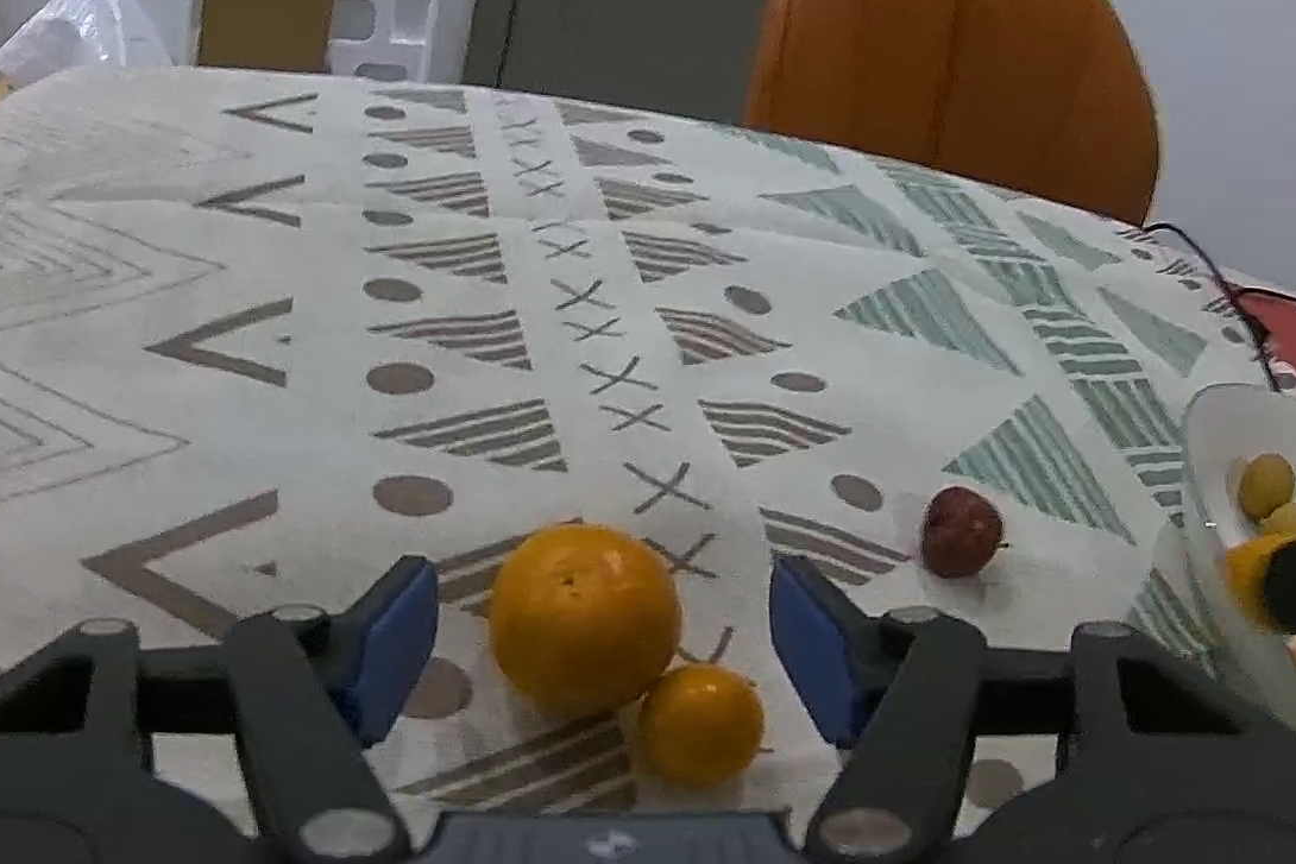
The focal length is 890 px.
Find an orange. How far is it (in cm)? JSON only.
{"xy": [587, 619], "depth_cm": 16.3}
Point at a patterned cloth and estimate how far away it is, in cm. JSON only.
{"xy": [177, 351], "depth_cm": 23.1}
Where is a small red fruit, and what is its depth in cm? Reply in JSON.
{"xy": [963, 528], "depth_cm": 22.6}
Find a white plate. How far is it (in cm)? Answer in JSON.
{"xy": [1234, 426], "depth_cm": 28.4}
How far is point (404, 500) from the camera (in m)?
0.203
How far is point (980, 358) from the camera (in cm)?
32.8
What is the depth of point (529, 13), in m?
1.567
